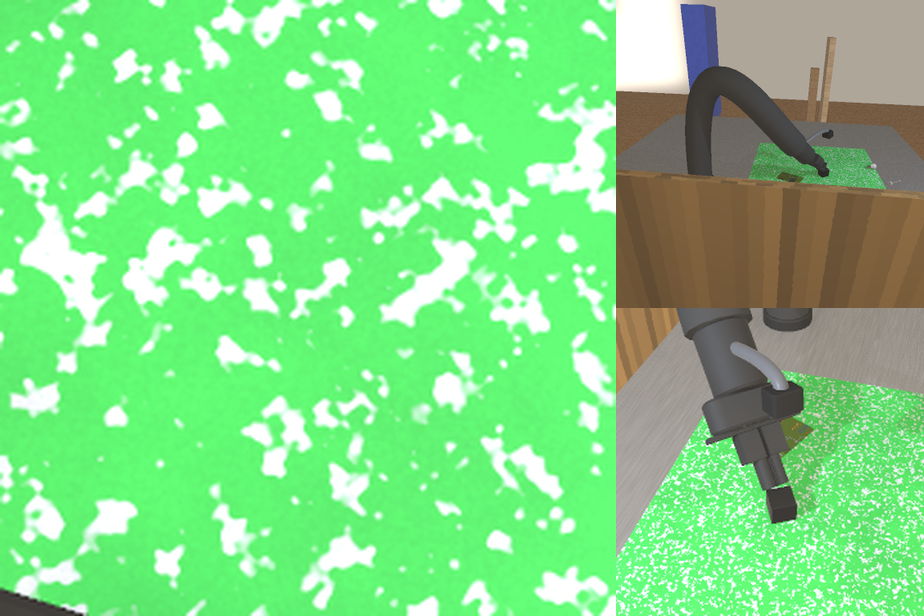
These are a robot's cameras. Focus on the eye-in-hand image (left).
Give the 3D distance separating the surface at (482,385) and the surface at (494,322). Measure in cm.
0.8 cm.
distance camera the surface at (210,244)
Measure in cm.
16.3 cm.
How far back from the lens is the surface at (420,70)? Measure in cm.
17.4 cm.
